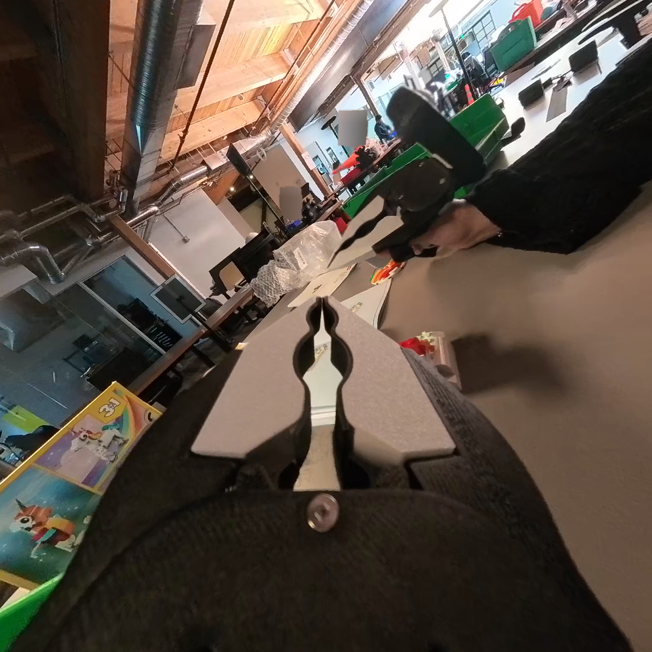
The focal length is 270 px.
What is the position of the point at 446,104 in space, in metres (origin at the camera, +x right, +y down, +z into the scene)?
(1.819, -3.344, 4.122)

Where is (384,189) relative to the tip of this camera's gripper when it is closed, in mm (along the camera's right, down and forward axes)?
(68, -144, 166)

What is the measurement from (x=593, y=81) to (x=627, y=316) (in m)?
1.226

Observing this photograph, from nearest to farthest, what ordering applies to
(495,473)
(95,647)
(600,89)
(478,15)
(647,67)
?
(95,647)
(495,473)
(647,67)
(600,89)
(478,15)

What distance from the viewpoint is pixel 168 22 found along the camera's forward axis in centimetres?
219.0

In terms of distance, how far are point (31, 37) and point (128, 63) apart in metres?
0.850

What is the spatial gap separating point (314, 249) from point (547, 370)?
1.765 feet

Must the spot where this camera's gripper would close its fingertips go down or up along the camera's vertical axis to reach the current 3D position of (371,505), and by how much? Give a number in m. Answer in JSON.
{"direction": "down", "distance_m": 0.049}

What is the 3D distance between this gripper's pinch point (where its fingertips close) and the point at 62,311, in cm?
651.8

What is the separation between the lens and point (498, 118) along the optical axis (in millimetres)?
524

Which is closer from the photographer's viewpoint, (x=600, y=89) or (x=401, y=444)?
(x=401, y=444)

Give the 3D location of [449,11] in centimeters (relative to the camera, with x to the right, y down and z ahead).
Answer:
(189.9, -483.2, 419.7)

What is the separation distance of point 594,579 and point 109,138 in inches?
205.48

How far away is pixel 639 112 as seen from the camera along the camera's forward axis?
0.771 ft

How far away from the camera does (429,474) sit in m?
0.060

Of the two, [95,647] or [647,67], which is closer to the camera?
[95,647]

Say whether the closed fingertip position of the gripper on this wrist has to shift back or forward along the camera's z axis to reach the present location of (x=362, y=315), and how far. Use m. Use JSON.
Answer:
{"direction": "forward", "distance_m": 0.224}

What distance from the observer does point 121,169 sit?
3916 mm

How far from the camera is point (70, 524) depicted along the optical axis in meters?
0.300

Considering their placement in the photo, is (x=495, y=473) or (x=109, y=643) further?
(x=495, y=473)

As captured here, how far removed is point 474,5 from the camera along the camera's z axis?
13.543 feet

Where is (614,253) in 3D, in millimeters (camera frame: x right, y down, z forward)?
(211, -53, 200)

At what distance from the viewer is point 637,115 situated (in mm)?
235

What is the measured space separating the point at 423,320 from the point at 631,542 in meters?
0.204

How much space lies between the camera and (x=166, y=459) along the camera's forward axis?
0.205ft

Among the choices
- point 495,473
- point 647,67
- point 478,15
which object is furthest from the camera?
point 478,15

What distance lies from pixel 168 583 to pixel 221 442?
27 mm
